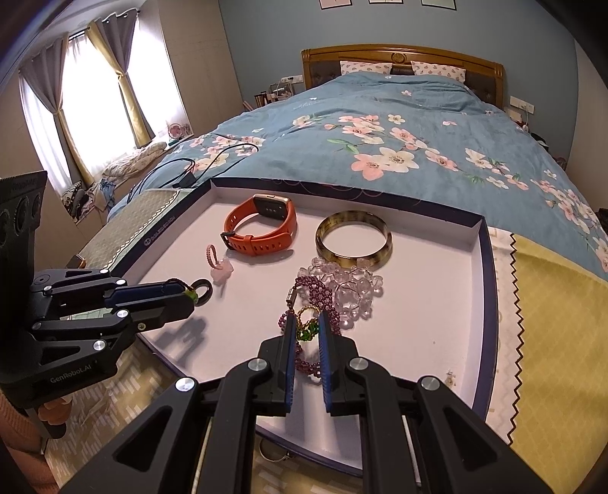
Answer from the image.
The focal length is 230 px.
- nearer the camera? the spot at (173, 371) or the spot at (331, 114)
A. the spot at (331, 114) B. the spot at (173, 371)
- B.
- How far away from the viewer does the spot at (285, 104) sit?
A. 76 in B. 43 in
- B.
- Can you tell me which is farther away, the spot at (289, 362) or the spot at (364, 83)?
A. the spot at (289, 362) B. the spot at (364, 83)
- B.
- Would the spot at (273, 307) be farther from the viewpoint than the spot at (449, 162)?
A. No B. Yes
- A.
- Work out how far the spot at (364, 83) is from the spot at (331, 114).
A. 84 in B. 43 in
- B.
